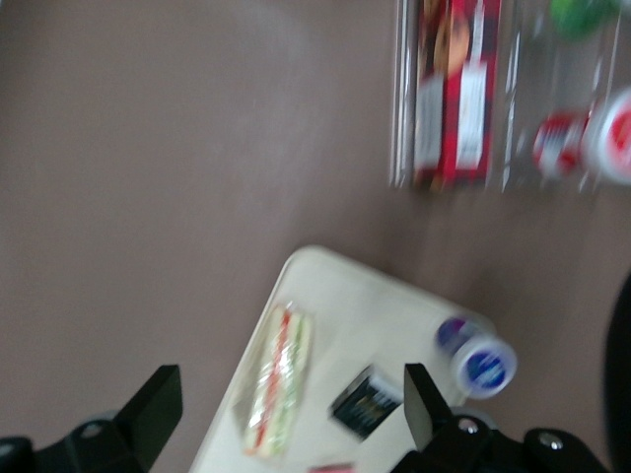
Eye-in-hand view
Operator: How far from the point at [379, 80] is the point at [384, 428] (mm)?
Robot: Looks like 412 mm.
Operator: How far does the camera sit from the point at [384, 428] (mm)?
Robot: Looks like 470 mm.
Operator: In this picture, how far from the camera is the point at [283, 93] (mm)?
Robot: Estimated at 408 mm.
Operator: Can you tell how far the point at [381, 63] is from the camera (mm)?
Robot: I'd estimate 403 mm.
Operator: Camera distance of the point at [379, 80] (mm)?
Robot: It's about 406 mm away.
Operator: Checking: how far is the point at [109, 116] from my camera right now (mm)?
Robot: Looks like 410 mm.
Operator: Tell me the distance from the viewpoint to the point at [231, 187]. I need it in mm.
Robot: Approximately 424 mm.
